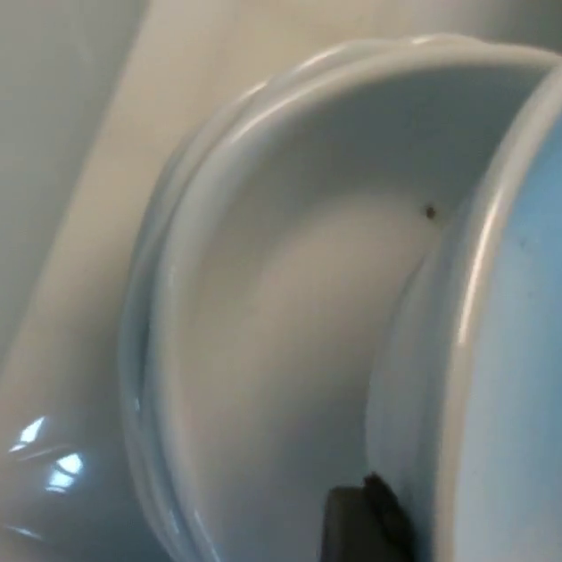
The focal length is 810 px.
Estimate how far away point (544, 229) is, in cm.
15.5
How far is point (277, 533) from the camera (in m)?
0.18
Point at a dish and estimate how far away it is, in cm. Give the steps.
Pixel: (336, 177)
Edge pixels: (193, 536), (405, 48)
Apparent size = √((405 − 193)² + (536 − 48)²) = 532 px
Actual size ≈ 10.7 cm
Distance from the camera = focal length × actual size ÷ apparent size = 810 × 10.7 ÷ 532 = 16.3 cm
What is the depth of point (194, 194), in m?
0.15
